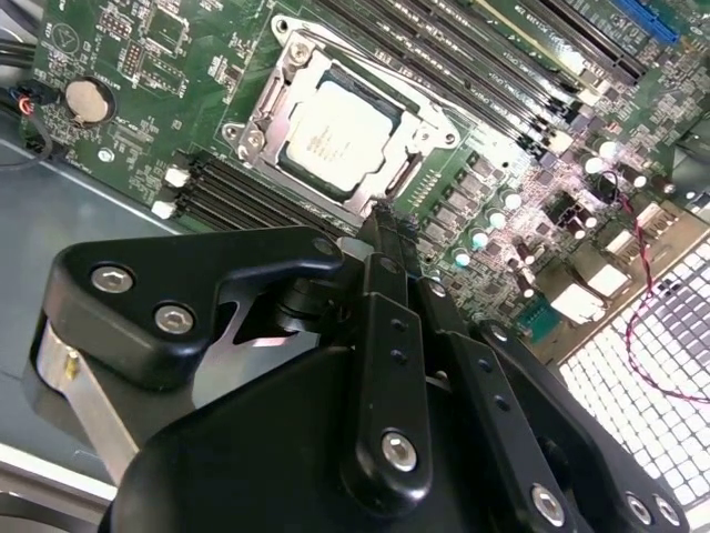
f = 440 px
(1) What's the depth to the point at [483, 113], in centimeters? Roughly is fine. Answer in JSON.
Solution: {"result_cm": 21}
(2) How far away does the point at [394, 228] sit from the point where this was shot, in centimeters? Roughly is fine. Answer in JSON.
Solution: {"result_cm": 15}
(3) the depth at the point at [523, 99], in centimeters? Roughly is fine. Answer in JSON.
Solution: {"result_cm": 20}
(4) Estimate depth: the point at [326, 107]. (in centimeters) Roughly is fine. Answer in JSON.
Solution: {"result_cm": 21}
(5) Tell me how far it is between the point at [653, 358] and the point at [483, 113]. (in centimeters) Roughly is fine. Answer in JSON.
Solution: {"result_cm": 14}
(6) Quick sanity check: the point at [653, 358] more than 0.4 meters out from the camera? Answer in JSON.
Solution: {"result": false}
